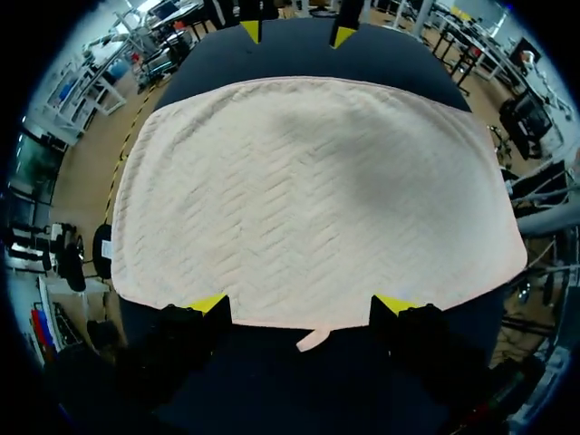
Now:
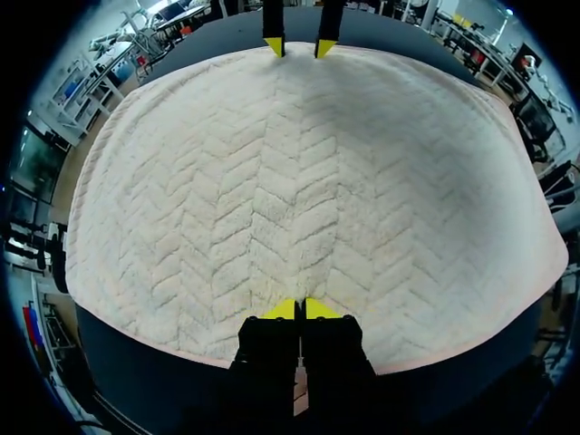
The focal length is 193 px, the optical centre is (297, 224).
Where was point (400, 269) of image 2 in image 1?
[372, 262]
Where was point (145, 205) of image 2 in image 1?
[203, 224]
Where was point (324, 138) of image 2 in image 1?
[328, 180]
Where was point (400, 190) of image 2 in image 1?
[374, 215]
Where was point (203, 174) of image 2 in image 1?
[249, 204]
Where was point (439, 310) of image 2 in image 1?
[398, 288]
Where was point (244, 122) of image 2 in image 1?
[273, 165]
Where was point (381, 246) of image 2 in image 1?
[361, 249]
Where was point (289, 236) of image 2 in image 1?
[308, 244]
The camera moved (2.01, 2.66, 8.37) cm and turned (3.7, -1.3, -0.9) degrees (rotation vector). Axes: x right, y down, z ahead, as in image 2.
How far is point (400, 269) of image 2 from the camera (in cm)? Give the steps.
In image 1: (372, 262)
Lens distortion: too large to triangulate
Depth by eye ≈ 10.4 cm
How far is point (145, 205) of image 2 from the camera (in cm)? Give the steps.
In image 1: (203, 224)
Lens distortion: too large to triangulate
Depth by eye ≈ 12.0 cm
